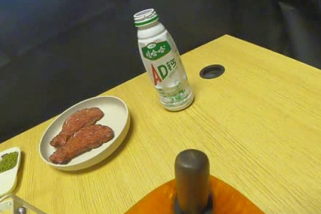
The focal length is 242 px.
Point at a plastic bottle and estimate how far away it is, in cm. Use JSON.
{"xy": [164, 63], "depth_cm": 36.2}
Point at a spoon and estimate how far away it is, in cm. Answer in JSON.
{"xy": [192, 178], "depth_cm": 9.4}
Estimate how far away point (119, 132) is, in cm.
40.0
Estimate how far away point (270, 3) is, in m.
0.74
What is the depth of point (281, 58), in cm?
47.6
